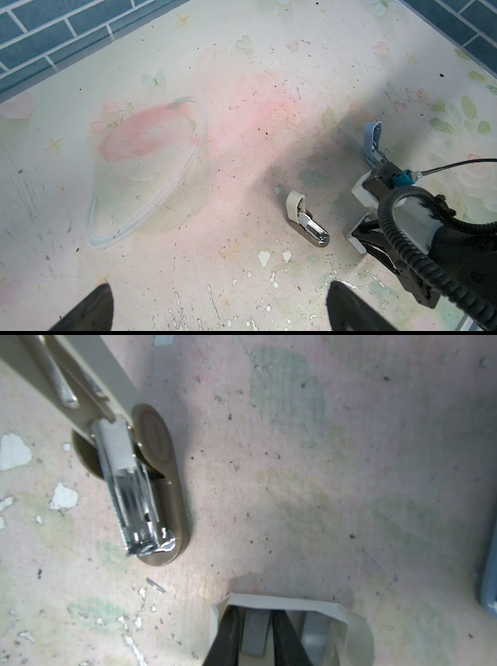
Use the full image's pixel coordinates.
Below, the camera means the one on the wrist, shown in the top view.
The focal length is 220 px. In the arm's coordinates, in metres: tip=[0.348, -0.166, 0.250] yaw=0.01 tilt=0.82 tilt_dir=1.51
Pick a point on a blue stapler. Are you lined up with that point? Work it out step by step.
Blue stapler: pixel (372, 140)
Spot straight below the gripper: (203, 264)
Error right in the picture ≈ 0.271 m
Error up in the picture ≈ 0.169 m
Picture right, in the arm's axes = (cos(yaw), sin(yaw)) = (cos(0.01), sin(0.01)) = (1.000, 0.010)
Picture up, in the arm's axes = (-sin(yaw), cos(yaw)) = (-0.010, 1.000)
Move = error right * picture right + error up * picture up = 0.271 * (1.000, 0.010) + 0.169 * (-0.010, 1.000) = (0.269, 0.172) m
Target = tip + move = (0.348, -0.166) + (0.269, 0.172) = (0.617, 0.006) m
Distance to move = sqrt(0.269^2 + 0.172^2) = 0.319 m
Lined up (within 0.02 m)? 0.319 >= 0.02, so no
